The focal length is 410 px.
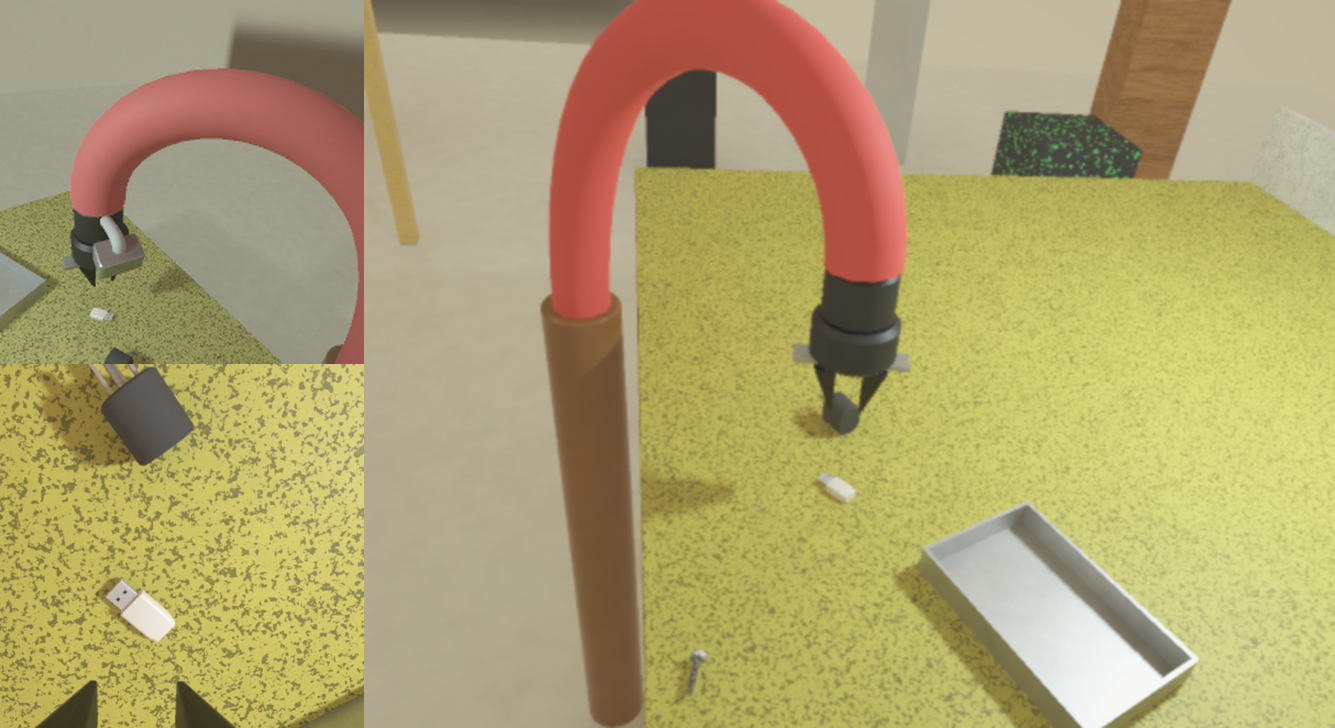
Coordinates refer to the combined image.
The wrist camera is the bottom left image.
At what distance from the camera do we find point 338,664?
23.4 centimetres

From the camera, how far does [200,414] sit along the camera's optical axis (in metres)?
0.192

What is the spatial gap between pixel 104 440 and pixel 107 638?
0.103m

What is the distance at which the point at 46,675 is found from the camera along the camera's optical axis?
21.8cm

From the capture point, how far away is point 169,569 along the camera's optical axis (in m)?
0.210

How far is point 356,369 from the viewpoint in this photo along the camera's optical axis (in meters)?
0.195

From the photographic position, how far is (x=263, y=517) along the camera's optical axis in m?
0.208

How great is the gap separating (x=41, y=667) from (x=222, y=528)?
0.407 ft

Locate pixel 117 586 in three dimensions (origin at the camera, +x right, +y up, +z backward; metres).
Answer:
(-0.033, -0.020, -0.203)

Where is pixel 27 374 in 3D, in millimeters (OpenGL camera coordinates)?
(-70, 78, -179)

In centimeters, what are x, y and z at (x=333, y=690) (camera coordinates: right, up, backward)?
(8.5, -8.2, -23.8)

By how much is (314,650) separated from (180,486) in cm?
11.8

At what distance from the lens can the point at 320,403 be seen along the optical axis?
197 millimetres

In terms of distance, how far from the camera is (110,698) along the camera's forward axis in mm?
226

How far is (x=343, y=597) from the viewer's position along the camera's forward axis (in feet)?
0.735
